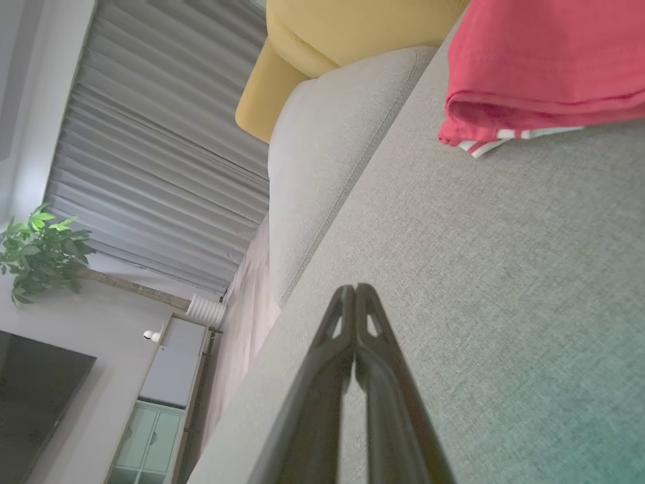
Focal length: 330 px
Tell me the distance from the camera to the spot at pixel column 189, row 107. In m, please. Tell me briefly.
Answer:
Close to 3.25 m.
Say the depth of the spot at pixel column 279, row 29. In m, please. Tell me briefly.
Answer:
It's roughly 1.52 m from the lens.
Camera-to-spot at pixel column 488, row 214 range? In m, please. Tell me briefly.
Answer:
Somewhere near 0.17 m.
The spot at pixel column 279, row 29 from the spot at pixel column 189, row 107, distance? In m, please. Tell me briefly.
Answer:
It's about 2.04 m.
Using depth, how far is the spot at pixel column 528, row 286 from the spot at pixel column 488, row 214? In m, please. Tell me briefly.
Answer:
Somewhere around 0.05 m.
